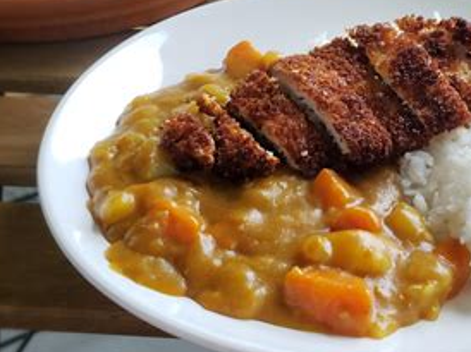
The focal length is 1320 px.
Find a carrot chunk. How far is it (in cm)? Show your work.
Position in the image: (330, 299)
Edges: (286, 275), (370, 318)
Size in pixels = √((370 − 286)² + (318 − 275)²) = 94 px
Actual size ≈ 3.4 cm
Distance from the camera = focal length × actual size ÷ size in pixels = 1320 × 3.4 ÷ 94 = 47.7 cm
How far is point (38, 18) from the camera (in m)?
0.627
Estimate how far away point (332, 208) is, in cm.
51.2
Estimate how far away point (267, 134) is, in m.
0.531
